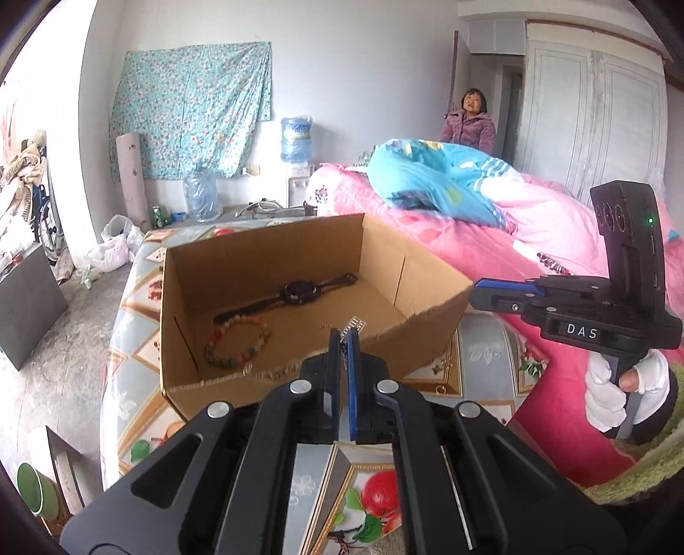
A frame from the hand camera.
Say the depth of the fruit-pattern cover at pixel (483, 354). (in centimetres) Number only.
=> 30.8
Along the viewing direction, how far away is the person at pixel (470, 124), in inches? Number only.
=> 60.9
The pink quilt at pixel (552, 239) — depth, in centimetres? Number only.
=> 49.6
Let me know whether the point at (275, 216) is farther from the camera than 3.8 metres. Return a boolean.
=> False
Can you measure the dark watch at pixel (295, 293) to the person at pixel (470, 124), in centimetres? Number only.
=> 190.1
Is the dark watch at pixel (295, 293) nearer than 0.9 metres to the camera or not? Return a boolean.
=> True
